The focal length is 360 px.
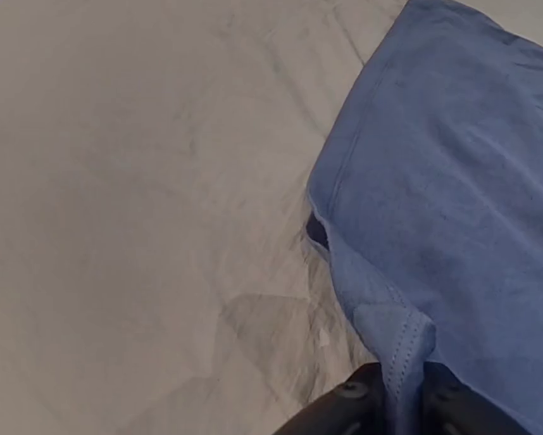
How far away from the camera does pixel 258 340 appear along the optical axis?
177 millimetres

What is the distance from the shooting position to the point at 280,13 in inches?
13.18

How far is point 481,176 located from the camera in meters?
0.217

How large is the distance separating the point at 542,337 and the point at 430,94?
0.207 m

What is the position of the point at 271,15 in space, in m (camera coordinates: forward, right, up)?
(0.333, -0.013, 0.201)

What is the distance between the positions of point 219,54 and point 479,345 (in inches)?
11.73

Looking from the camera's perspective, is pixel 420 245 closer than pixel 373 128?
Yes

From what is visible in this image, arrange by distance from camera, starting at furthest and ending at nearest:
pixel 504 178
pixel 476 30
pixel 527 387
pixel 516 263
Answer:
pixel 476 30
pixel 504 178
pixel 516 263
pixel 527 387

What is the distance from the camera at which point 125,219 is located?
0.219 m

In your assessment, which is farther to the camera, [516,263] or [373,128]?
[373,128]

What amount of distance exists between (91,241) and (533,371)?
26.9 centimetres

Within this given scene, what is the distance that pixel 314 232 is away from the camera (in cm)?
20.5

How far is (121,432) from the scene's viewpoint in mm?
158

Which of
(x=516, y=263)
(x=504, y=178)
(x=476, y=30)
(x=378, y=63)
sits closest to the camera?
(x=516, y=263)

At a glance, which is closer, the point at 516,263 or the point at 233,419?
the point at 233,419

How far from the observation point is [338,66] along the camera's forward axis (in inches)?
11.20

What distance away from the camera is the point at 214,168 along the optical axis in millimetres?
233

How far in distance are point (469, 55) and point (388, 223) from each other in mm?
227

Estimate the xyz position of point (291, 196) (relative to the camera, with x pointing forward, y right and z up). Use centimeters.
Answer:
(21.8, 1.2, 1.2)

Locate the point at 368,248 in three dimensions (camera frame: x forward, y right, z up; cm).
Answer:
(19.6, 5.4, -1.8)

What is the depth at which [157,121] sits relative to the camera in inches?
10.22

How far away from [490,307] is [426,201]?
0.254 ft

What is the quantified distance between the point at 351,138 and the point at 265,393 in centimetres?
16.9
